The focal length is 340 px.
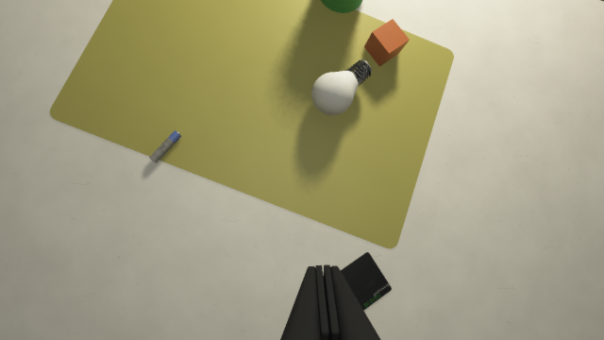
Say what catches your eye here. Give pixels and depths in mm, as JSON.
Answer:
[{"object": "card", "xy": [366, 280], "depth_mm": 410}, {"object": "bulb", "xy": [339, 88], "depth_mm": 395}, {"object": "block", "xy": [386, 42], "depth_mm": 432}, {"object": "battery", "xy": [165, 146], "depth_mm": 401}]

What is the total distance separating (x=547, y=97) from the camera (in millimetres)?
488

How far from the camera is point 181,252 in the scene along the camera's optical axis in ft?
1.28

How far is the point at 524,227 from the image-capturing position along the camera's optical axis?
44.8 centimetres

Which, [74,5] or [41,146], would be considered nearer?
[41,146]

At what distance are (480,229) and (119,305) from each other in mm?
448

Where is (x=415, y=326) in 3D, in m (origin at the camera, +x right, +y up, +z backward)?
(0.138, -0.190, -0.408)

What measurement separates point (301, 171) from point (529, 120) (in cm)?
33.7

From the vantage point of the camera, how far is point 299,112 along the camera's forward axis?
17.28 inches

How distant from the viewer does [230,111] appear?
428mm

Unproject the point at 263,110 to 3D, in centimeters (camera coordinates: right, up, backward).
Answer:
(-4.9, 7.7, -43.4)

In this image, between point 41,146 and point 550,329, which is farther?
point 550,329

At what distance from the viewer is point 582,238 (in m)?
0.46

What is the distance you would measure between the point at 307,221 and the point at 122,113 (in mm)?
262

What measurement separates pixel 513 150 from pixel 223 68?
1.349 ft

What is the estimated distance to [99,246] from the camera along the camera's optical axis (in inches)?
15.07

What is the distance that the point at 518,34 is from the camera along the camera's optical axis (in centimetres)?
50.2

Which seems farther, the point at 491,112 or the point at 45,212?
the point at 491,112
